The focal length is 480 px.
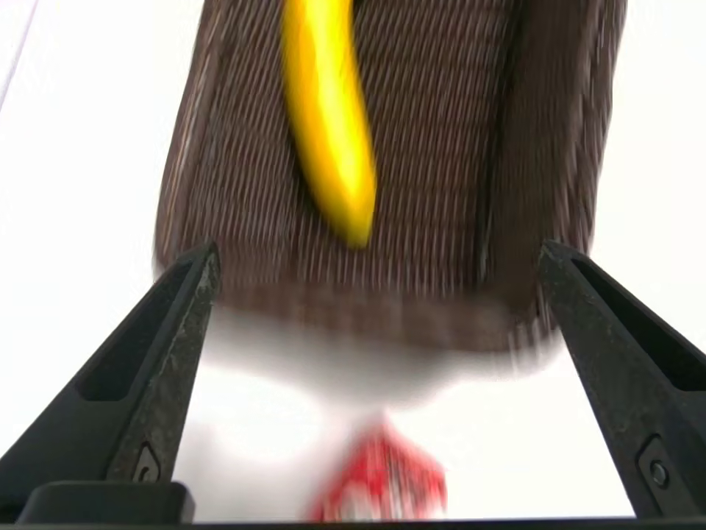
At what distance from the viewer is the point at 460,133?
1.063ft

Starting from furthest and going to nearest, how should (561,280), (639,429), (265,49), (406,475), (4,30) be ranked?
(4,30) > (265,49) > (406,475) > (561,280) > (639,429)

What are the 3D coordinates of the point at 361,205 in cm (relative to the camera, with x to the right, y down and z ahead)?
(0.5, -3.7, 29.6)

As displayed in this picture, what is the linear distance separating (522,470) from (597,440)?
0.05m

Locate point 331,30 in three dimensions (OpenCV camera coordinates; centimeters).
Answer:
(-1.4, -14.6, 29.2)

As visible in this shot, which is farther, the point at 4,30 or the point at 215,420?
the point at 4,30

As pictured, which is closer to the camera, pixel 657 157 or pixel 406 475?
pixel 406 475

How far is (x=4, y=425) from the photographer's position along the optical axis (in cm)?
35.3

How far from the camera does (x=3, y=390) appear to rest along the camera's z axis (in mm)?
358

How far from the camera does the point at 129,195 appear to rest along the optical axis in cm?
36.6

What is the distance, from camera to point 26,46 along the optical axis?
39.1cm

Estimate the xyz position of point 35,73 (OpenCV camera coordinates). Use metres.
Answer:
(-0.274, -0.165, 0.395)

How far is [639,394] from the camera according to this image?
87 mm

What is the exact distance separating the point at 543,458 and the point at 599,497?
0.04 m

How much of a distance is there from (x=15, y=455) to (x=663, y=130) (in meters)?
0.39

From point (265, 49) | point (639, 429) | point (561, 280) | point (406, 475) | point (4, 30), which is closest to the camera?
point (639, 429)

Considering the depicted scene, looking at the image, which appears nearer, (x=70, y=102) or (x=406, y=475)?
(x=406, y=475)

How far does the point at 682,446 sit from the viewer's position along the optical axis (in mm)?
76

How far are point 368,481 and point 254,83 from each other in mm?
257

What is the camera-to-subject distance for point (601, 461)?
293mm

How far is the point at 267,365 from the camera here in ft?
1.08

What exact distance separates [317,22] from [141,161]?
17.9 cm
